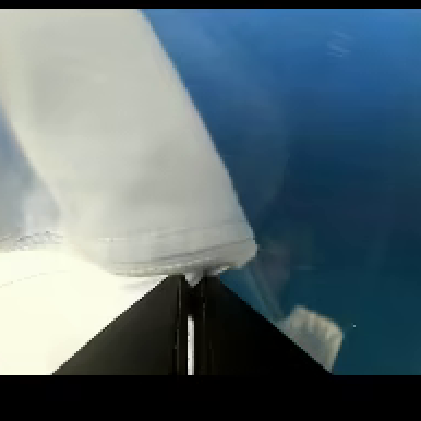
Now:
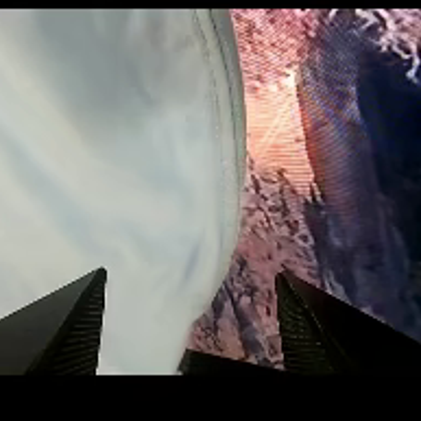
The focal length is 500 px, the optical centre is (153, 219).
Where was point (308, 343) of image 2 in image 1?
on the gripper
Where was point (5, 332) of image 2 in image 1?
on the gripper
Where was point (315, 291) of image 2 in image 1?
on the gripper
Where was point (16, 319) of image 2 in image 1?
on the gripper
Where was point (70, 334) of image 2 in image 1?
on the gripper
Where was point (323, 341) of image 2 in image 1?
on the gripper
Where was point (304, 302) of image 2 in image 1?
on the gripper
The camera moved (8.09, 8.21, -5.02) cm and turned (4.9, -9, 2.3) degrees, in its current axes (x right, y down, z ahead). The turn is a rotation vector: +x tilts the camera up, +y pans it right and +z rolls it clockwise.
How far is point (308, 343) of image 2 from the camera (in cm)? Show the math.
Same point in image 1: it moves with the camera, so can't triangulate
Estimated depth ≈ 14.2 cm
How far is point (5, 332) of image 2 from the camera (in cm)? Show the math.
Same point in image 1: it moves with the camera, so can't triangulate
Estimated depth ≈ 12.1 cm
